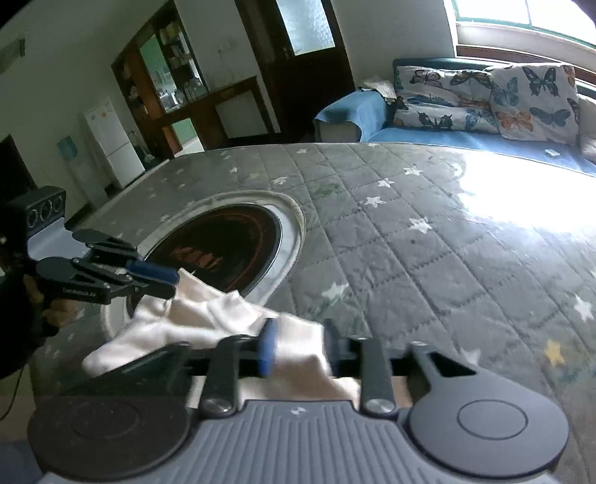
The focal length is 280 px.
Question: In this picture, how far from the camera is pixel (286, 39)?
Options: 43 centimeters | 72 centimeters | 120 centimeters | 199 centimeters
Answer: 199 centimeters

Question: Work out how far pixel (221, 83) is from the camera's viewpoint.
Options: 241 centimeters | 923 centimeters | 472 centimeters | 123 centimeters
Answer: 241 centimeters

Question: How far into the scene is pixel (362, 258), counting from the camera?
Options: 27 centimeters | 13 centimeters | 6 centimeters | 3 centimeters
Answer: 27 centimeters

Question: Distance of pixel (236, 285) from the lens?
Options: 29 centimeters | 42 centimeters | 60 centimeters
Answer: 29 centimeters

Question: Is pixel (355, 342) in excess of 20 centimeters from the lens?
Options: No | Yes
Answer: No

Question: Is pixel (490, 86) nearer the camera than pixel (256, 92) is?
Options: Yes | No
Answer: Yes

